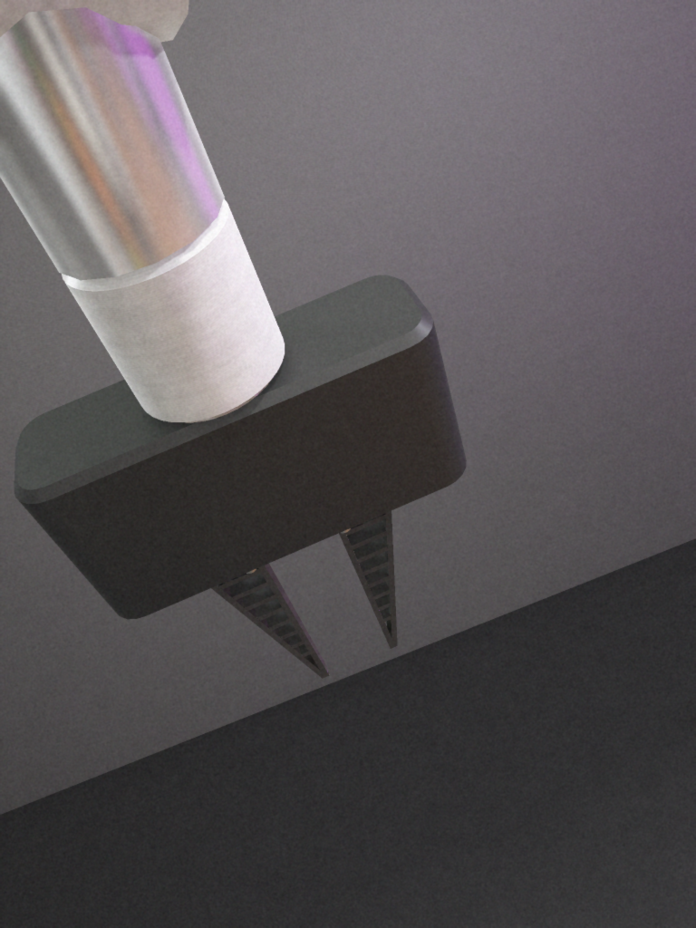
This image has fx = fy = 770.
So how far is the spot at (95, 327) from the spot at (512, 58)? I need it in centimetres.
Answer:
217.0
distance camera the spot at (231, 831)
I need it in centimetres.
Answer:
174.9
How far is the spot at (162, 121) located from the spot at (143, 230)? I need it in centimetres.
Answer:
2.3
